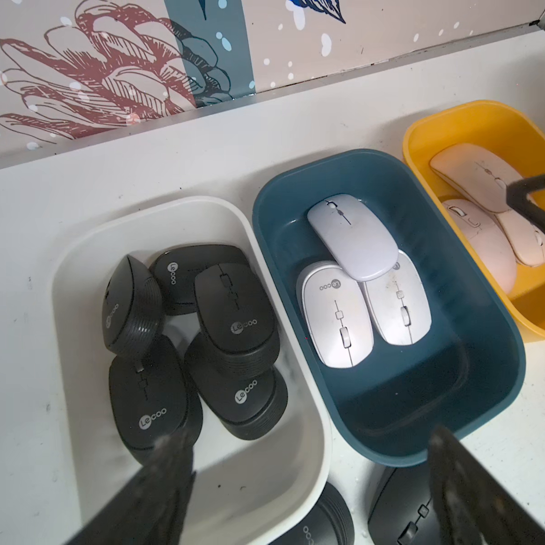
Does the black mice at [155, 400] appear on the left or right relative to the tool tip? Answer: My answer: left.
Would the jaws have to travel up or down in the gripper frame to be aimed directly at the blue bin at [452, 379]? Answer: It's down.
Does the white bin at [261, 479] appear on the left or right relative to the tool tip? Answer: My answer: left.
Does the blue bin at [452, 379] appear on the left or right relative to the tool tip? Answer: My answer: right.
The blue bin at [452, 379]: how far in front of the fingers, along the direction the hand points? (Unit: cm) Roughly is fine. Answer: Something like 15 cm.
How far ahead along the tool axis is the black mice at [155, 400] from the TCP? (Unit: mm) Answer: 106 mm in the pointing direction.
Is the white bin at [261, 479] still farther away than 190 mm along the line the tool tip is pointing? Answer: nope
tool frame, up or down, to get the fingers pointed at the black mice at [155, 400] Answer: Move the gripper down.
